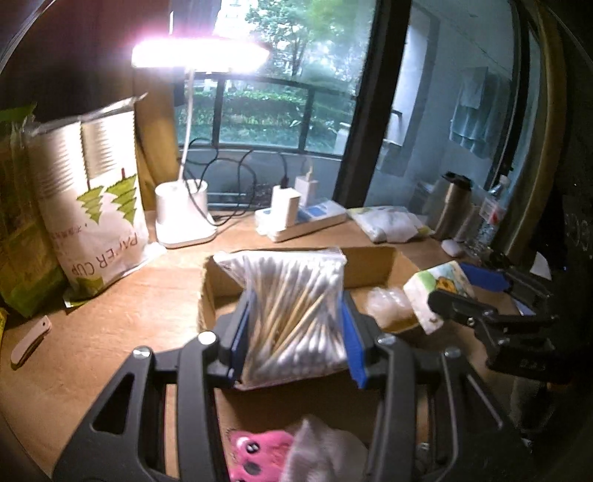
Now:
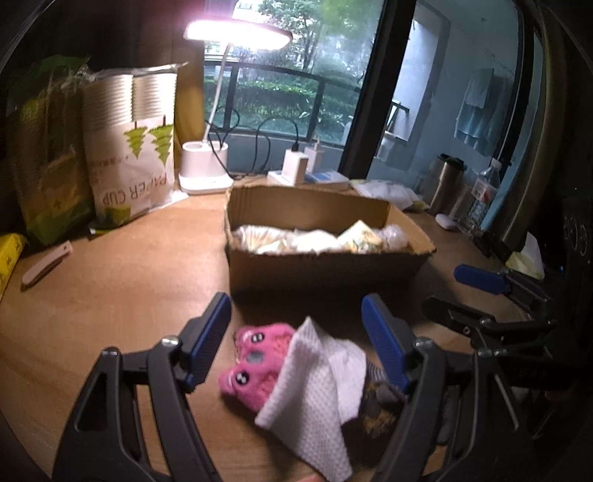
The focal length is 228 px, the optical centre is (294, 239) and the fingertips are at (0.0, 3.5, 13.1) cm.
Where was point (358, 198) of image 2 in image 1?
[357, 250]
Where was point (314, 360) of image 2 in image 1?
[313, 467]
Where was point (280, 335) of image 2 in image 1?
[276, 446]
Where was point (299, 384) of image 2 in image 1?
out of view
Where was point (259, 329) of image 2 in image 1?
[254, 436]
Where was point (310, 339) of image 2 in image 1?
[308, 448]
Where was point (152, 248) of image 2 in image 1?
[130, 328]
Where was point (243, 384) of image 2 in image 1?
out of view
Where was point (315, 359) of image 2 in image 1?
[314, 466]
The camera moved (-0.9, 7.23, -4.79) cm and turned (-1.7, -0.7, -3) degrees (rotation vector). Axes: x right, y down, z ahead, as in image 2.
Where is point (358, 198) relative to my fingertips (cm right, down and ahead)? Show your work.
In image 1: (357, 250)
Lens distortion: small
Corrected for the turn = (357, 250) rotated by (1.7, 0.7, 3) degrees = (359, 247)
Disparity in y = 247 − 198 = 49 px
Pixels from centre = 247 − 239 = 8 px
Depth = (focal length × move down − pixels from centre × move ahead) ÷ disparity = (228 × 7.23 − 8 × (-4.79)) ÷ 49 = (1648.44 − (-38.32)) ÷ 49 = 1686.76 ÷ 49 = 34.4 cm
Right of the camera ≈ 10.2 cm
Down from the camera ≈ -6.4 cm
Offset = (right, down, depth) − fingertips = (10.2, -6.4, 34.4) − (0.0, 3.5, 13.1) = (10.2, -9.9, 21.3) cm
Would closing now pinch that exact spot? no
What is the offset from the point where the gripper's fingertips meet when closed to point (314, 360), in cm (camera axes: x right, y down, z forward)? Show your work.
In image 1: (313, 467)
Lens distortion: too large to triangulate
Depth by eye ≈ 15.3 cm
Right of the camera ≈ 1.5 cm
Down from the camera ≈ 9.1 cm
Offset = (right, down, depth) − fingertips = (1.5, 9.1, 15.3) − (0.0, 3.5, 13.1) = (1.5, 5.6, 2.2) cm
Would closing now pinch that exact spot? no
